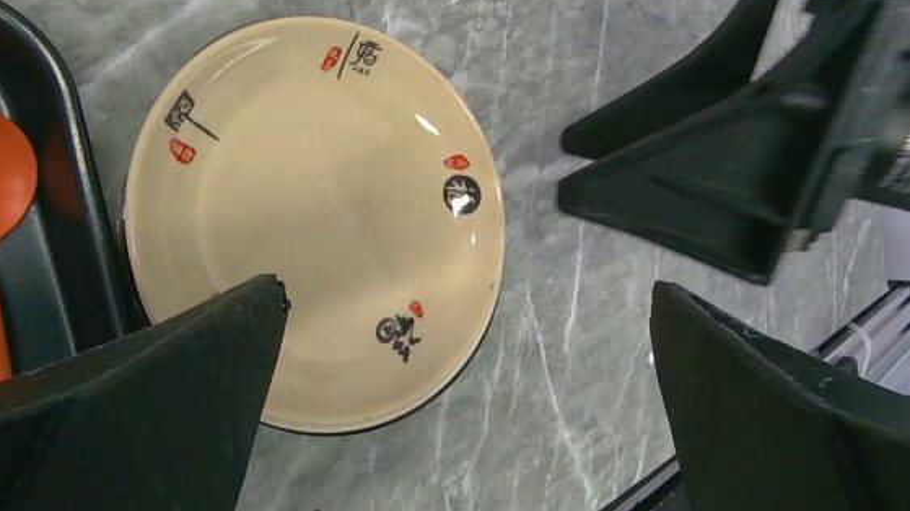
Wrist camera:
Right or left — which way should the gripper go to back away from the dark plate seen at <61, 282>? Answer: right
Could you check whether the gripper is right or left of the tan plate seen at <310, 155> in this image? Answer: right
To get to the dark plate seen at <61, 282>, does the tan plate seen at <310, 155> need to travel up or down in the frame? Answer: down
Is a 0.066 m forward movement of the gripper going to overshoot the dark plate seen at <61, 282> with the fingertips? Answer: yes
